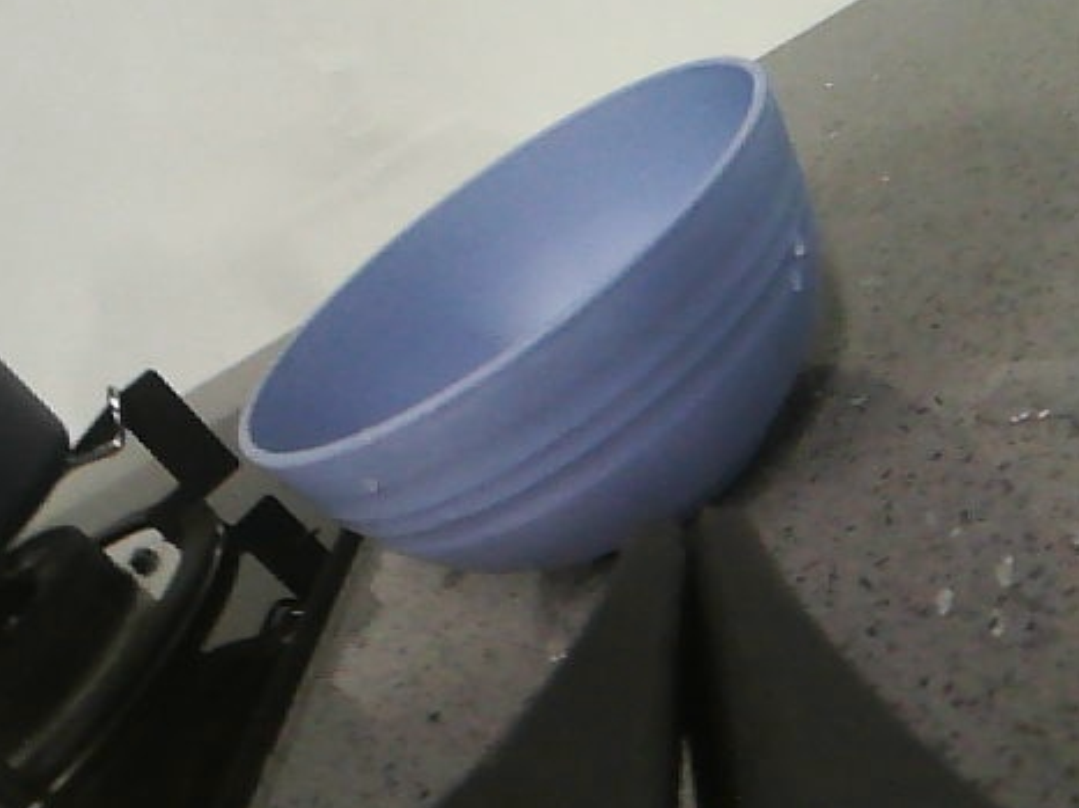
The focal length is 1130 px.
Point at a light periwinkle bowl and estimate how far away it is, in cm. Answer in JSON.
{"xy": [445, 320], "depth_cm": 33.0}
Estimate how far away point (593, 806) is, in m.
0.066
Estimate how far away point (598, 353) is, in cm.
20.8
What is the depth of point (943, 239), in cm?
30.7
